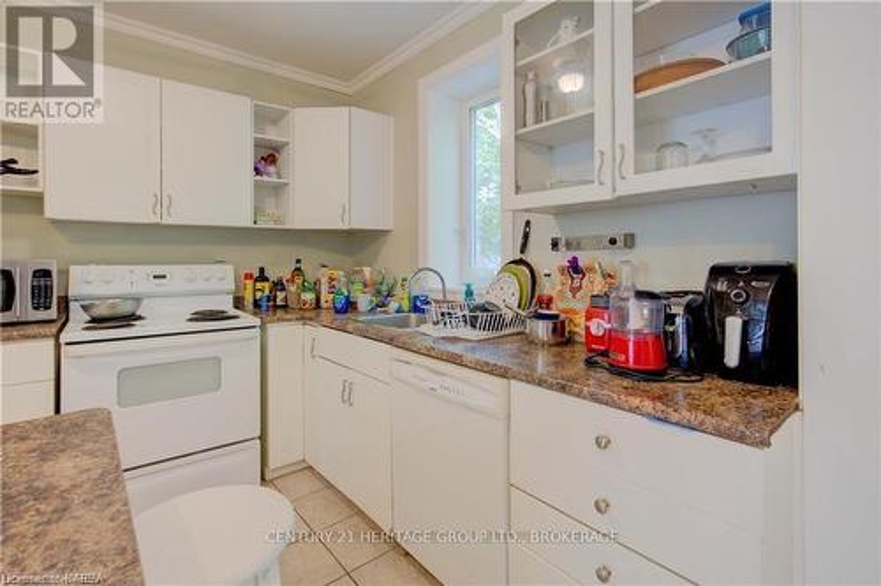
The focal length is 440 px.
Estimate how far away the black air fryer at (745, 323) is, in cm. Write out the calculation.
Opposite edges: (750, 262), (750, 382)
Actual size: about 27.0 cm
Size in the image = 382 - 262 = 120 px
Depth = focal length * actual size / size in the image = 440 * 27.0 / 120 = 99.0 cm
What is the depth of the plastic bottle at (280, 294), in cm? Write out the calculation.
Opposite edges: (280, 276), (280, 308)
Actual size: about 19.2 cm
Size in the image = 308 - 276 = 32 px
Depth = focal length * actual size / size in the image = 440 * 19.2 / 32 = 264.0 cm
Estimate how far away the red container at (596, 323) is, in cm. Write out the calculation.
Opposite edges: (597, 294), (595, 353)
Actual size: about 18.4 cm
Size in the image = sqrt((597 - 595)^2 + (353 - 294)^2) = 59 px
Depth = focal length * actual size / size in the image = 440 * 18.4 / 59 = 137.2 cm
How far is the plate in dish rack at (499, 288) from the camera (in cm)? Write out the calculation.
Opposite edges: (483, 294), (519, 294)
Actual size: about 15.3 cm
Size in the image = 519 - 483 = 36 px
Depth = focal length * actual size / size in the image = 440 * 15.3 / 36 = 187.0 cm
